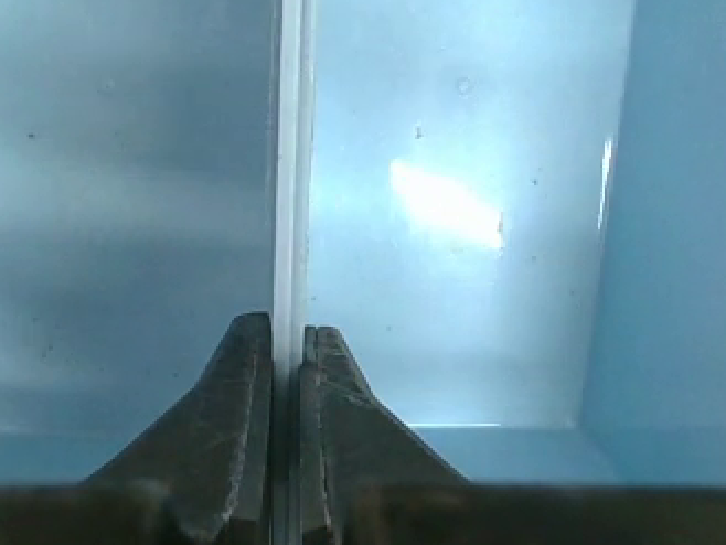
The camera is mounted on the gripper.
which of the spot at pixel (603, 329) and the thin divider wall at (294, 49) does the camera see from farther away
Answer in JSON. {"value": "spot at pixel (603, 329)"}
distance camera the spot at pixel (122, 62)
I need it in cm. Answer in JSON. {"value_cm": 16.1}
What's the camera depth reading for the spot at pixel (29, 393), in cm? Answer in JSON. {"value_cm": 18.6}
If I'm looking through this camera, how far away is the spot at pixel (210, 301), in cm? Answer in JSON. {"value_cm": 18.0}
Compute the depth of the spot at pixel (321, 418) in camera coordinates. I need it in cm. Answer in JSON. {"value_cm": 10.2}
